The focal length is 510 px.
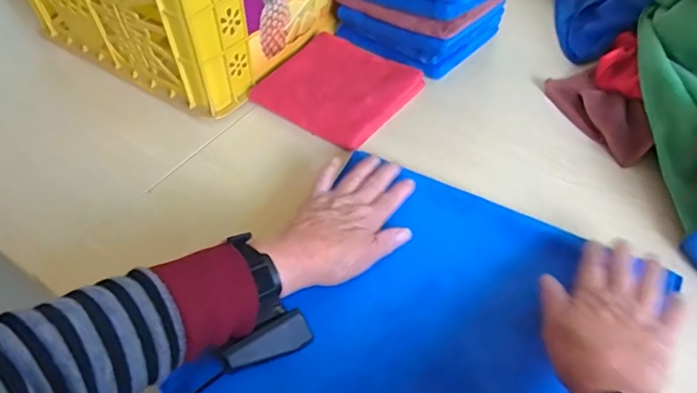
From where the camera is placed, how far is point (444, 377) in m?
0.42

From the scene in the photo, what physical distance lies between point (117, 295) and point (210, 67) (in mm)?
353

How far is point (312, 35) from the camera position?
29.28 inches

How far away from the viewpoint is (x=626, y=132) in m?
0.59

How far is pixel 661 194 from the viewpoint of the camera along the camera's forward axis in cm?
55.1

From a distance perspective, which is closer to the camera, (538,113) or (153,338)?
(153,338)

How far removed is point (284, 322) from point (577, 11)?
68.1 centimetres

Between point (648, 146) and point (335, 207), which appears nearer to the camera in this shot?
point (335, 207)

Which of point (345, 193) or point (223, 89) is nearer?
point (345, 193)

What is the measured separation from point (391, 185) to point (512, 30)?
40.4 centimetres

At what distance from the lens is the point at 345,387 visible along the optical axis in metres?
0.41

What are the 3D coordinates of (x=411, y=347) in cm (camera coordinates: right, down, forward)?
(5.4, 12.9, 43.6)

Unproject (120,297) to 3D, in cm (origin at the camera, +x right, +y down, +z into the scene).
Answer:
(-14.4, 6.4, 32.3)

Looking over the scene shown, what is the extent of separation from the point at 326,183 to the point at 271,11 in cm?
26.4

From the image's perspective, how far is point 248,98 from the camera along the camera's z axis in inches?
25.88

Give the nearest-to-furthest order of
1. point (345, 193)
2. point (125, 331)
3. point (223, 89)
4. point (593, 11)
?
1. point (125, 331)
2. point (345, 193)
3. point (223, 89)
4. point (593, 11)

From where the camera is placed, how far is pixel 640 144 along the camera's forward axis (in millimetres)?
577

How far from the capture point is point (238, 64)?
0.63 m

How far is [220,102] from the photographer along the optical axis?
0.64 m

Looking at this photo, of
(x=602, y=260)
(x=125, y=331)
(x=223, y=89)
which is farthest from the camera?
(x=223, y=89)

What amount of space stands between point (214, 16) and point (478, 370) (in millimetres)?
452

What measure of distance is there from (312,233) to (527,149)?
32.6 centimetres

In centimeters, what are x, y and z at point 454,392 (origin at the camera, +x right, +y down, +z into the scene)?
(8.6, 15.8, 41.3)
